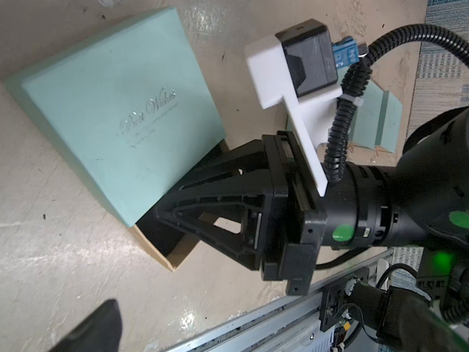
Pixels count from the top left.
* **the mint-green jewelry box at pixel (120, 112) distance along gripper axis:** 0.08 m
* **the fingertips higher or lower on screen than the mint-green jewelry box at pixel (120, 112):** lower
